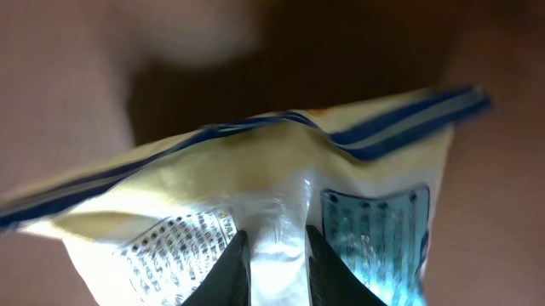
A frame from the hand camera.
Please state the horizontal and vertical adjustment that aligns the gripper's axis with the snack bag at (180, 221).
A. left: 32 millimeters and up: 7 millimeters
B. right: 32 millimeters and up: 7 millimeters
A.

how far away is the snack bag from the camera in this shot
A. 100 millimeters
B. 147 millimeters
C. 68 millimeters
A.

